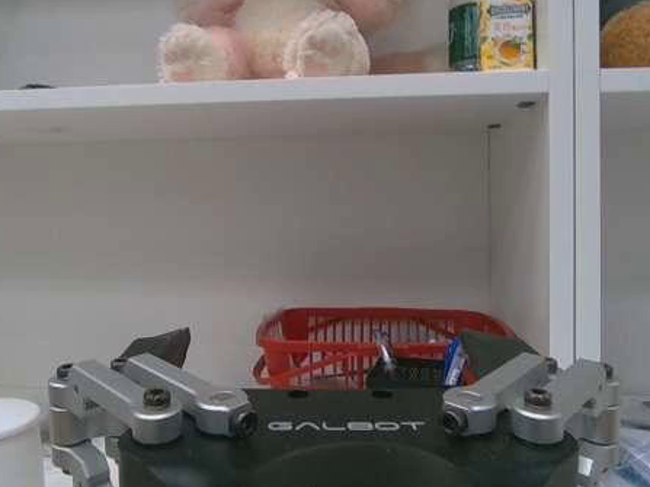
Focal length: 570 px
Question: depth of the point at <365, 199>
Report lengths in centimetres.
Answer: approx. 69.9 centimetres

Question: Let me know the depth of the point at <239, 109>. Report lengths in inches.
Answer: approx. 19.9 inches

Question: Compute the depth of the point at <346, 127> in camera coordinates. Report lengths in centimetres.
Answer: approx. 61.7 centimetres

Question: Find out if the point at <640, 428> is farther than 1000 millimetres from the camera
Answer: no

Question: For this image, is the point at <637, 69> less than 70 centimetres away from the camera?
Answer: yes

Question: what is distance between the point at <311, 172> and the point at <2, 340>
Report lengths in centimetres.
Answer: approx. 47.7 centimetres

